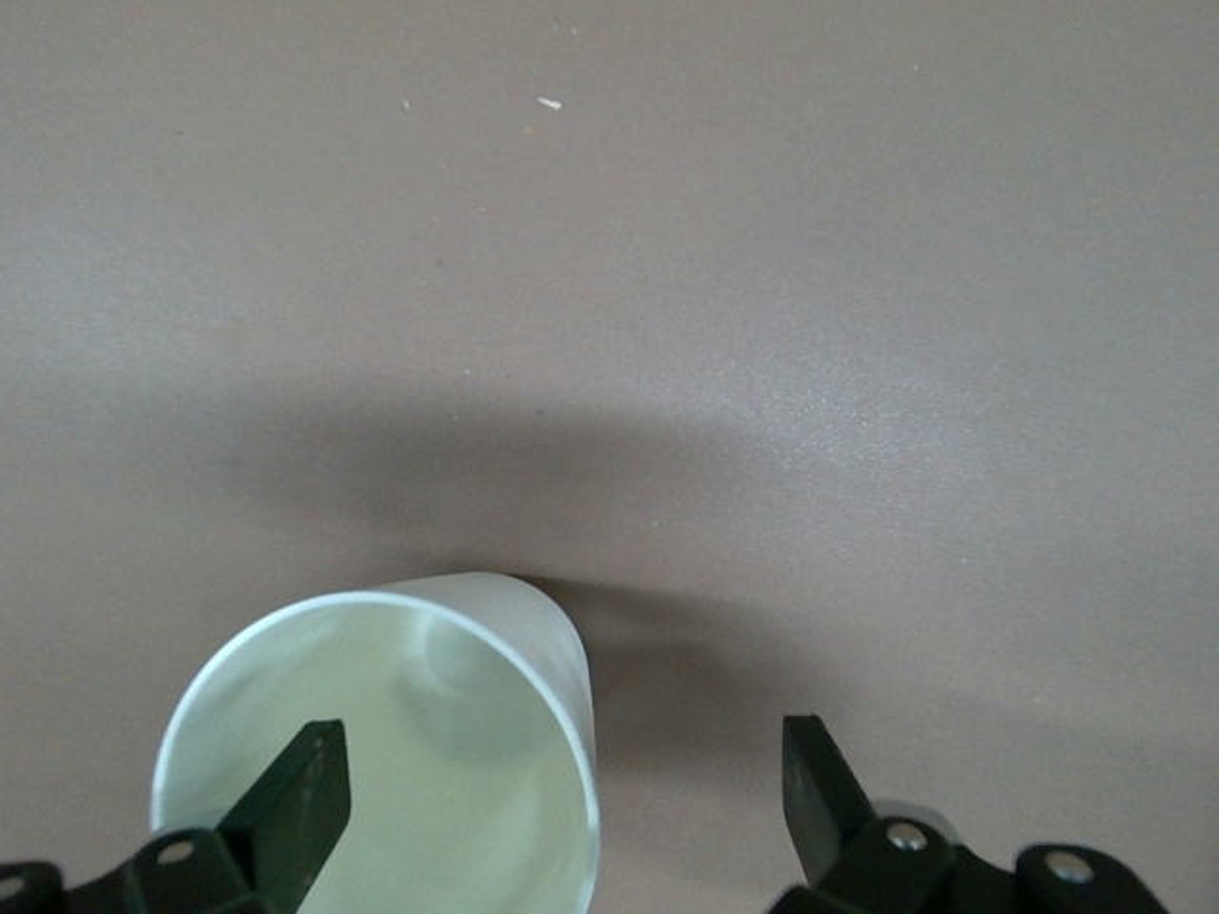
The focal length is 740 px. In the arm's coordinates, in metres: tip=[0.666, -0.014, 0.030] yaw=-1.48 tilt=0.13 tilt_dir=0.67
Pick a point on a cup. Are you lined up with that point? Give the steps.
Cup: pixel (454, 675)
Going straight down, the gripper lands at: (582, 681)
Error right in the picture: about -0.034 m
Error up in the picture: about 0.001 m
Picture right, in the arm's axes = (cos(yaw), sin(yaw)) = (cos(-1.48), sin(-1.48)) = (0.091, -0.996)
Picture up, in the arm's axes = (-sin(yaw), cos(yaw)) = (0.996, 0.091)
Move = error right * picture right + error up * picture up = -0.034 * (0.091, -0.996) + 0.001 * (0.996, 0.091) = (-0.002, 0.034) m
Target = tip + move = (0.666, -0.014) + (-0.002, 0.034) = (0.664, 0.020) m
Length of the move = sqrt((-0.002)^2 + 0.034^2) = 0.034 m
Lined up (within 0.02 m)? 0.034 >= 0.02, so no
